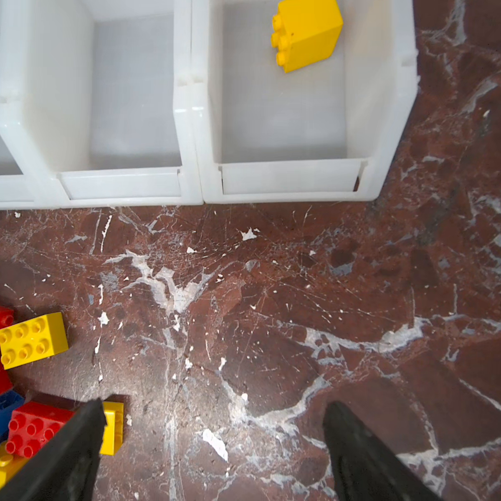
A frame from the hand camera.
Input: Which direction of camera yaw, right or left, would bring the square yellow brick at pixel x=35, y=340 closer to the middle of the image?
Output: Left.
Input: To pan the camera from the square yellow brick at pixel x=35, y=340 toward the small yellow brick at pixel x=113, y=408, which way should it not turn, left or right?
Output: Left.
